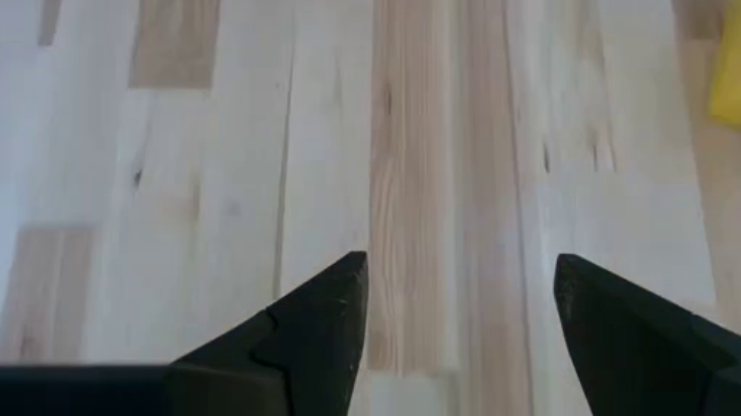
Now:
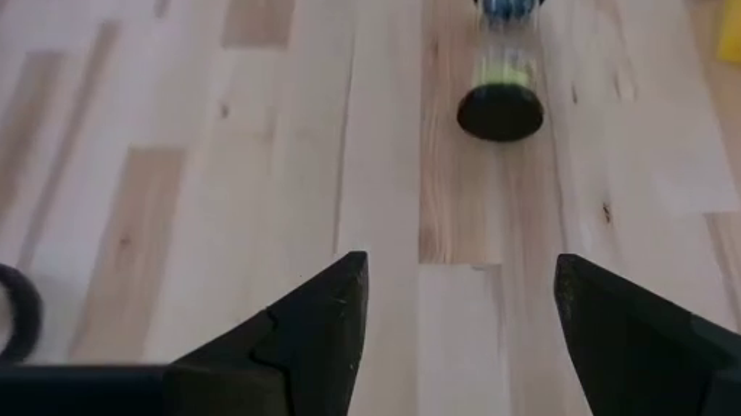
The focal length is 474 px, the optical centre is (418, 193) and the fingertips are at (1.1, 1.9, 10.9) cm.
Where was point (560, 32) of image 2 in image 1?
[534, 78]
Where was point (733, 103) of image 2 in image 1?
[718, 172]
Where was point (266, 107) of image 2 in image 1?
[189, 170]
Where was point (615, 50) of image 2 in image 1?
[595, 102]
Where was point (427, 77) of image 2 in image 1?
[377, 140]
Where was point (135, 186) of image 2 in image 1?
[33, 278]
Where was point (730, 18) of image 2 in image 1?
[724, 80]
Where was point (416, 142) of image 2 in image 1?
[365, 226]
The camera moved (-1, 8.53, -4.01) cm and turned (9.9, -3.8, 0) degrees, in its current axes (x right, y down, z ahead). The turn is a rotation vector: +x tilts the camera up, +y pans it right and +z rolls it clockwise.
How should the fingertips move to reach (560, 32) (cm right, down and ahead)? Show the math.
Same point in image 1: (534, 78)
Lens distortion: small
Corrected for the turn = (534, 78) rotated by (-9.9, 3.8, 0) degrees = (564, 161)
Shift in y = 161 − 32 = 129 px
Pixels from centre = 161 − 193 = -32 px
Depth = (focal length × move down − pixels from centre × move ahead) ÷ shift = (474 × 8.53 − (-32) × (-4.01)) ÷ 129 = (4043.22 − 128.32) ÷ 129 = 3914.9 ÷ 129 = 30.3 cm
Right of the camera = (x − centre x) × depth ÷ focal length = (560 − 418) × 30.3 ÷ 474 = 9.1 cm
Down from the camera = (y − centre y) × depth ÷ focal length = (32 − 193) × 30.3 ÷ 474 = -10.3 cm
Offset = (right, down, depth) − fingertips = (9.1, -10.3, 30.3) − (1.1, 1.9, 10.9) = (8.0, -12.2, 19.4) cm
Between the fingers? no
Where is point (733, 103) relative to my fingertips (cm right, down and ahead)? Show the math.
Same point in image 1: (718, 172)
Lens distortion: small
Corrected for the turn = (718, 172) rotated by (-9.9, 3.8, 0) degrees = (767, 255)
Shift in y = 255 − 103 = 152 px
Pixels from centre = 255 − 193 = 62 px
Depth = (focal length × move down − pixels from centre × move ahead) ÷ shift = (474 × 8.53 − 62 × (-4.01)) ÷ 152 = (4043.22 − (-248.62)) ÷ 152 = 4291.84 ÷ 152 = 28.2 cm
Right of the camera ≈ 18.9 cm
Down from the camera ≈ -5.4 cm
Offset = (right, down, depth) − fingertips = (18.9, -5.4, 28.2) − (1.1, 1.9, 10.9) = (17.8, -7.3, 17.3) cm
Between the fingers? no
